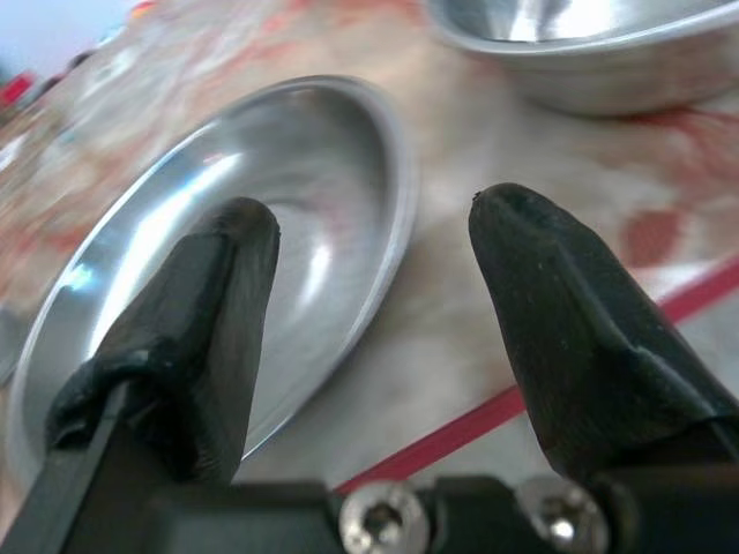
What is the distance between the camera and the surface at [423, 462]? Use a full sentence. Seen from the camera, the surface at [423, 462] lies at a depth of 105 millimeters.
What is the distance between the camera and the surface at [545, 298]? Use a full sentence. Seen from the camera, the surface at [545, 298] lies at a depth of 68 millimeters.
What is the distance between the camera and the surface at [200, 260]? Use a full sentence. Seen from the camera, the surface at [200, 260] lies at a depth of 67 millimeters.
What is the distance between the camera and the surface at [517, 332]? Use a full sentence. Seen from the camera, the surface at [517, 332] lies at a depth of 83 millimeters.
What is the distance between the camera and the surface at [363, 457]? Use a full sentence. Seen from the camera, the surface at [363, 457] lies at a depth of 114 millimeters.
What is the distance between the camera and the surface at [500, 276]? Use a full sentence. Seen from the camera, the surface at [500, 276] lies at a depth of 90 millimeters.
